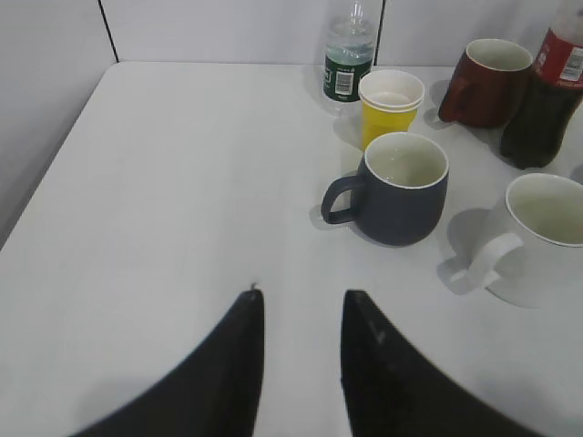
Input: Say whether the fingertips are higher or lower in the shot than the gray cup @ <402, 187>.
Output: lower
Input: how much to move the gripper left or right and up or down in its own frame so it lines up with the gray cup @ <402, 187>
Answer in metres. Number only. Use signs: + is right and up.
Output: 0.090, -0.049
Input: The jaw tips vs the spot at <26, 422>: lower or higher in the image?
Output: higher
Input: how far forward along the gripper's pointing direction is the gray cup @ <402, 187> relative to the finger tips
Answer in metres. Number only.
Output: 0.265
